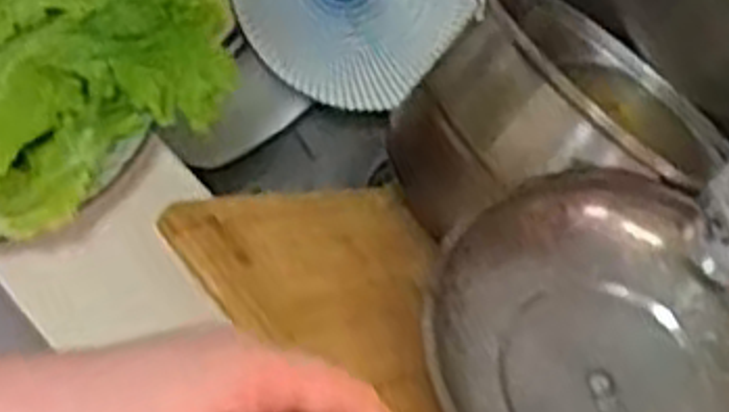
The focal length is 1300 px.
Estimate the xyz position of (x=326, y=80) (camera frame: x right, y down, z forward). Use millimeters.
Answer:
(-28, -92, 944)

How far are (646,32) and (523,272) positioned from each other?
258 millimetres

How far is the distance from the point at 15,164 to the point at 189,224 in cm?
11.3

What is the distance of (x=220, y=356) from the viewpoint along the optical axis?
0.443 meters

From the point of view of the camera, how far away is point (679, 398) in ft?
2.386

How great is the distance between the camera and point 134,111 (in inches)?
27.49

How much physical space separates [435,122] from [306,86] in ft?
0.458

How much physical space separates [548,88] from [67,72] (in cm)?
29.2

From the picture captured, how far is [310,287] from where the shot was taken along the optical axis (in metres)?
0.686

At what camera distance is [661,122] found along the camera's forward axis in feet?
3.078

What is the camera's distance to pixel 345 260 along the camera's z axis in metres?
0.734

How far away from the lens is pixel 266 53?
95.3 centimetres

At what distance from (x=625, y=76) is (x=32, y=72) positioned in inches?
16.91

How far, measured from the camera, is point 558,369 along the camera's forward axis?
2.355ft

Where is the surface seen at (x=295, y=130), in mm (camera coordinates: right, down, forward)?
(-53, -57, 985)

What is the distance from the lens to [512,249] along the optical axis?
2.386 ft

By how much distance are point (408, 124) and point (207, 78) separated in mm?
209

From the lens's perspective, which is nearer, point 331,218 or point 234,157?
point 331,218

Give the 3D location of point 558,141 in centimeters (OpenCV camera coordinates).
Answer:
(11.9, -4.0, 79.2)
